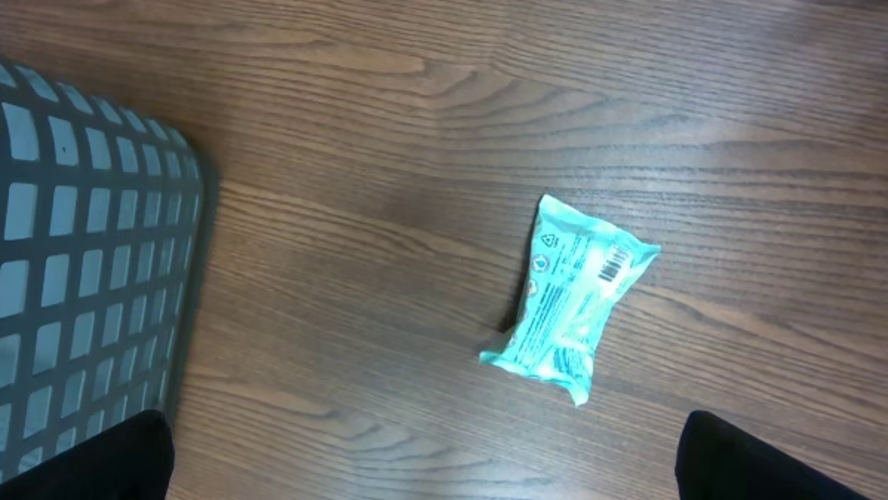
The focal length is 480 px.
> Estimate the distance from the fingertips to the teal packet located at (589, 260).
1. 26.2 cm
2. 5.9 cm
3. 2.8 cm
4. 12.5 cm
1. 26.2 cm
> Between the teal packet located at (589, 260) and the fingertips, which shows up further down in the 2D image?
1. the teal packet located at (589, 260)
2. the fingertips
2. the fingertips
